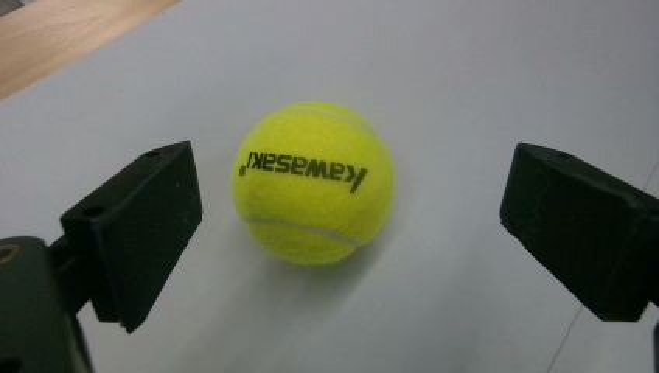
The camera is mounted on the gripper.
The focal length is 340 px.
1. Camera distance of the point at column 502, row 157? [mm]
191 mm.
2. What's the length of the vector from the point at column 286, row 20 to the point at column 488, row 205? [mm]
174 mm.
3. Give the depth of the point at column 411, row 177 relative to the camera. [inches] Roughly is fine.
7 in.
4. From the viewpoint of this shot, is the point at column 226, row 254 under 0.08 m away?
No.
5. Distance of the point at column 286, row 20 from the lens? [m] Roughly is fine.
0.23 m.
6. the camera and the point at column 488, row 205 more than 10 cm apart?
Yes.
